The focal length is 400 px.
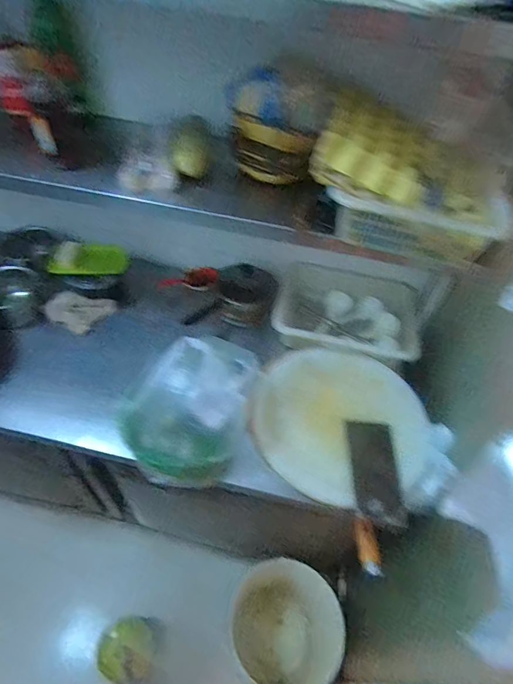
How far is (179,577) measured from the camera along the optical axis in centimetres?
136.8

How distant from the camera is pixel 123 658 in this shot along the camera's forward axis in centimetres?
119.6

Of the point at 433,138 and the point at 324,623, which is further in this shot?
the point at 324,623

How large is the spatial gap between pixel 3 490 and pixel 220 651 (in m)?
0.952

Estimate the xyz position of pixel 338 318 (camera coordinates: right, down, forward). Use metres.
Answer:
(0.225, -0.064, 1.096)

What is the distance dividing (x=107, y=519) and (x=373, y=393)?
3.318 feet

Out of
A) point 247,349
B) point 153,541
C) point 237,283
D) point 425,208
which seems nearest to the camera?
point 425,208

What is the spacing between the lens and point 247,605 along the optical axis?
4.326 feet

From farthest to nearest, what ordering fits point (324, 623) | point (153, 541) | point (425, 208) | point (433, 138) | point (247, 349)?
point (153, 541) > point (324, 623) > point (247, 349) > point (433, 138) > point (425, 208)

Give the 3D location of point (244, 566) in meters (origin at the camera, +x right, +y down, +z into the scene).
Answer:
(-0.042, 0.778, 1.376)

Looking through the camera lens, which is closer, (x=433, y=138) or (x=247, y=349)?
(x=433, y=138)

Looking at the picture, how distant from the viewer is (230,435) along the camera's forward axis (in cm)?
78.3

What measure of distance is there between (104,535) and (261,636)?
623mm

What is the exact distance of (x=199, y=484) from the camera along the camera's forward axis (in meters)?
0.817

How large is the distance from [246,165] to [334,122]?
0.648 ft

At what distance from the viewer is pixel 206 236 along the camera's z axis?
3.732ft

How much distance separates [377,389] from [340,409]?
4.19 inches

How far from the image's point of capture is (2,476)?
1488 millimetres

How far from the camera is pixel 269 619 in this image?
129.2 centimetres

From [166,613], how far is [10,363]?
3.202 feet

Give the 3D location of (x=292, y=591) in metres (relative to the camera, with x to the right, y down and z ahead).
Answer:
(0.118, 0.818, 1.303)

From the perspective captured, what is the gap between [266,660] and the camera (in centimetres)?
125.0

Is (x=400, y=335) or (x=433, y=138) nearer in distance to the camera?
(x=433, y=138)
